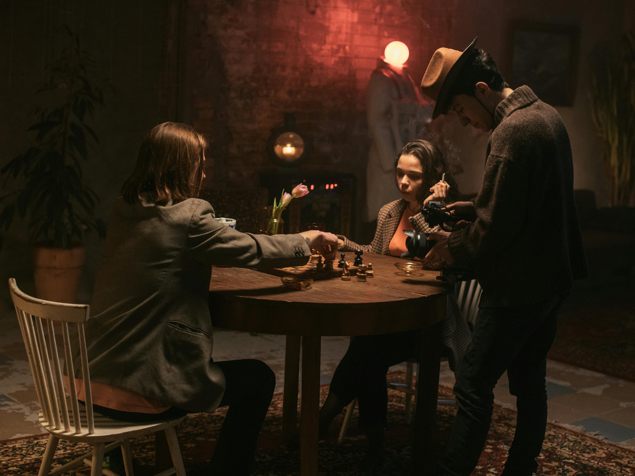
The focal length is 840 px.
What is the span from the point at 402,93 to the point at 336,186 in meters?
0.93

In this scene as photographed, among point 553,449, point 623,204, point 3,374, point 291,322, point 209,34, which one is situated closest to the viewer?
point 291,322

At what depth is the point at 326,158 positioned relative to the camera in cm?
648

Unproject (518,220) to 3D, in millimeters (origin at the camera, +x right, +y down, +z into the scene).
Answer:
(620, -56, 2590)

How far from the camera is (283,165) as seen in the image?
20.2 feet

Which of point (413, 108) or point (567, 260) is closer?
point (567, 260)

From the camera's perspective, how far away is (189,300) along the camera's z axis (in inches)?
98.1

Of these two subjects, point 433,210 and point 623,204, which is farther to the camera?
point 623,204

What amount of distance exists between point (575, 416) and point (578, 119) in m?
4.91

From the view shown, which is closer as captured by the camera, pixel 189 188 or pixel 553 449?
pixel 189 188

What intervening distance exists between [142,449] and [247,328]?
109 cm

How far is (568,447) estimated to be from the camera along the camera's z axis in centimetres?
365

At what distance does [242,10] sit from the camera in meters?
5.88

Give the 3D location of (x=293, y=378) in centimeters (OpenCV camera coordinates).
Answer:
(-10, 60, 357)

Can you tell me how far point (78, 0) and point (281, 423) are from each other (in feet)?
10.9

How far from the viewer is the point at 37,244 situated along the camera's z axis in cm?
530

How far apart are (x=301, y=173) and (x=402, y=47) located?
1.32 metres

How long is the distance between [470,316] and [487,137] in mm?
4153

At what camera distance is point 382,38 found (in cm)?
665

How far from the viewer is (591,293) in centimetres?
718

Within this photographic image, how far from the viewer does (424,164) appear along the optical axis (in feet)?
11.7

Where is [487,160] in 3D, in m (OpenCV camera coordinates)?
(0.53, -0.24, 2.62)

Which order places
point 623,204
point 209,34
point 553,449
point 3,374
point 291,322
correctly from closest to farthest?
1. point 291,322
2. point 553,449
3. point 3,374
4. point 209,34
5. point 623,204
